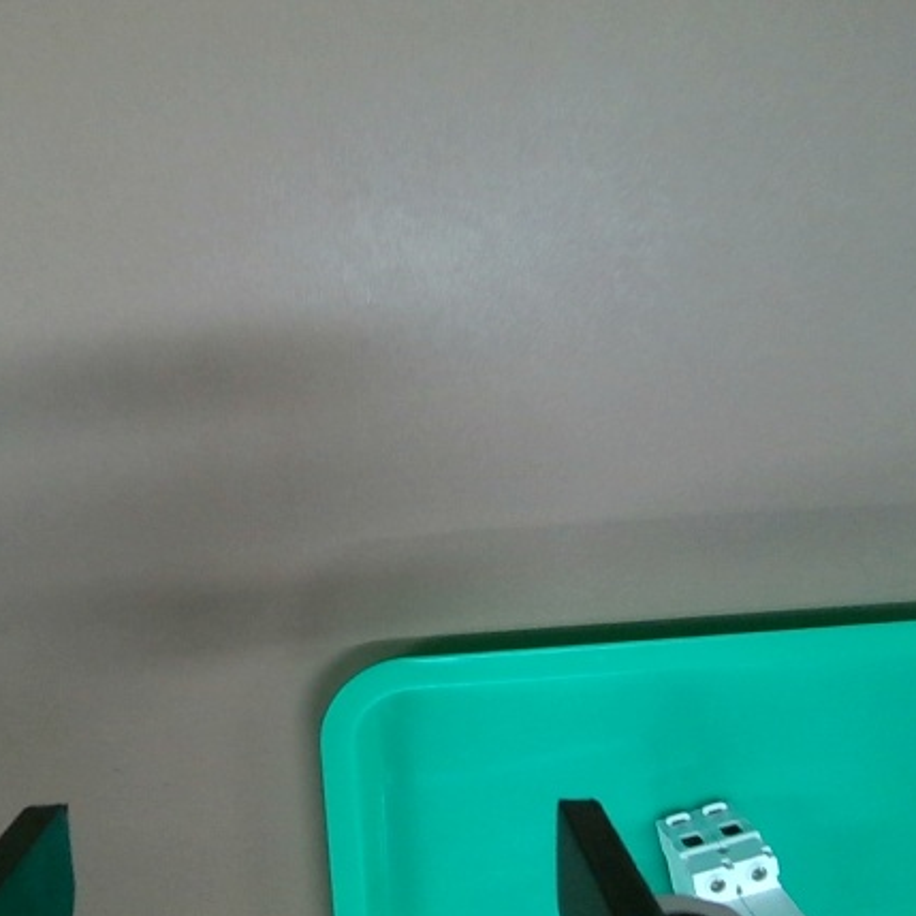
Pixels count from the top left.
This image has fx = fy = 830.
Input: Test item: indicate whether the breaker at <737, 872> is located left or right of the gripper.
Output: right
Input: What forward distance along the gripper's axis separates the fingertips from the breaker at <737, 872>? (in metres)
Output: 0.160 metres
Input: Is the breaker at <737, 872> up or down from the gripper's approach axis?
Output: down
